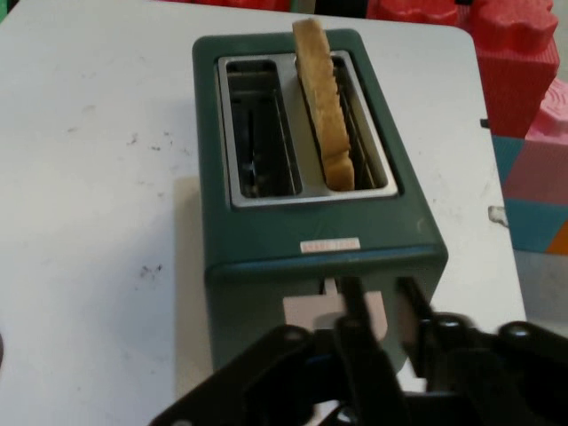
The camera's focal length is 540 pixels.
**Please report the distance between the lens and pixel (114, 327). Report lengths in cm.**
~42.6 centimetres

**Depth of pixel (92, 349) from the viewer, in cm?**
~41.5 centimetres

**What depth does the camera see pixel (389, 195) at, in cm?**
~29.7 centimetres

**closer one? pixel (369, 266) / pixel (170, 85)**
Pixel (369, 266)

